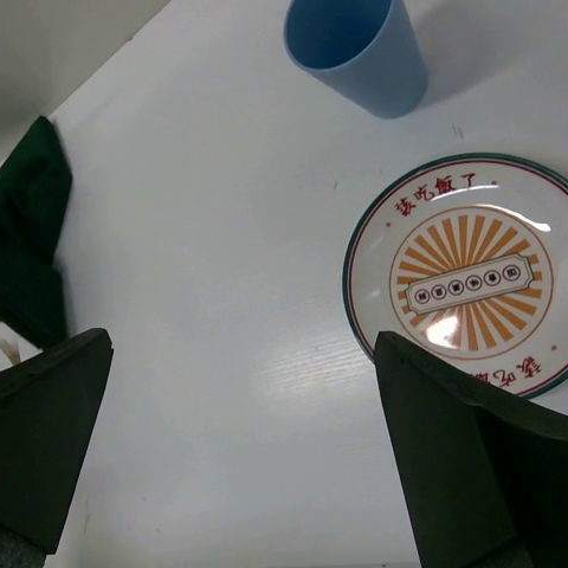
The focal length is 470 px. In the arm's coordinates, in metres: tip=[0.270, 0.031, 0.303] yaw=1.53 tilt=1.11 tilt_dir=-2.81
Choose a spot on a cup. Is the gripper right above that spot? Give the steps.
Cup: pixel (381, 71)
Going straight down, the gripper lands at: (459, 339)
Offset right in the picture ~ -0.025 m
Offset up in the picture ~ 0.196 m
Picture right, in the arm's axes = (cos(yaw), sin(yaw)) = (cos(1.53), sin(1.53)) = (0.041, 0.999)
Picture up, in the arm's axes = (-sin(yaw), cos(yaw)) = (-0.999, 0.041)
Move = offset right * picture right + offset up * picture up = -0.025 * (0.041, 0.999) + 0.196 * (-0.999, 0.041) = (-0.197, -0.017) m
Target = tip + move = (0.270, 0.031) + (-0.197, -0.017) = (0.073, 0.014) m
Length of the move = sqrt((-0.197)**2 + (-0.017)**2) = 0.198 m
Lined up (within 0.02 m)? 0.198 >= 0.02, so no
